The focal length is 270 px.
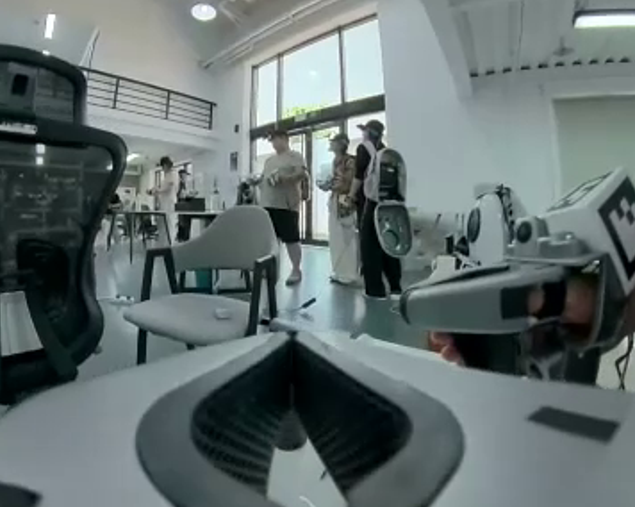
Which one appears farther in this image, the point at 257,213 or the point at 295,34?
the point at 295,34

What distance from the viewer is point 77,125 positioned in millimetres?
363

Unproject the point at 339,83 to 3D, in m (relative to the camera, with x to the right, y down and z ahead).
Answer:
(0.455, -3.002, 4.158)

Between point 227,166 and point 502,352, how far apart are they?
19.659 feet

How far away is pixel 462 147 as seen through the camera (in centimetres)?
327.5

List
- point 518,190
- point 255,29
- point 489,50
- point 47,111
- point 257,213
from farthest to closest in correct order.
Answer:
point 255,29, point 518,190, point 489,50, point 257,213, point 47,111

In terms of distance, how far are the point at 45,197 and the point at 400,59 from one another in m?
4.511

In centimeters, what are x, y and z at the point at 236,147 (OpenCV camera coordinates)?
(-173.8, -225.6, 525.7)

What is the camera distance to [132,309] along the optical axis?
0.764 meters

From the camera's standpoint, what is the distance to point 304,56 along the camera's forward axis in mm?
4379

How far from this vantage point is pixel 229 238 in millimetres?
1076

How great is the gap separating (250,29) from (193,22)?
1.543 meters

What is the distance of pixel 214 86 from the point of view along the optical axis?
536.5 cm

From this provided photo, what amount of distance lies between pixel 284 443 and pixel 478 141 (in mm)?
3988

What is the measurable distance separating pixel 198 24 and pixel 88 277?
668.3 cm

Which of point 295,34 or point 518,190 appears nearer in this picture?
point 518,190

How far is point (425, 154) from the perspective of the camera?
139.19 inches

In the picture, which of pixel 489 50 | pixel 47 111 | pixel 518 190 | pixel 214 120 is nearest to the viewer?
pixel 47 111

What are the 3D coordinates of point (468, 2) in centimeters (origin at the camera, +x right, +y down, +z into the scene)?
(120.0, -178.2, 133.8)

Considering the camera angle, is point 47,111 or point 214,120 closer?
point 47,111

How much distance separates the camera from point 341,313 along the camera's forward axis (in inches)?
83.02

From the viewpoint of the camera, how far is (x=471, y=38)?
2.095 metres

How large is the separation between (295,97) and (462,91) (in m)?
3.110
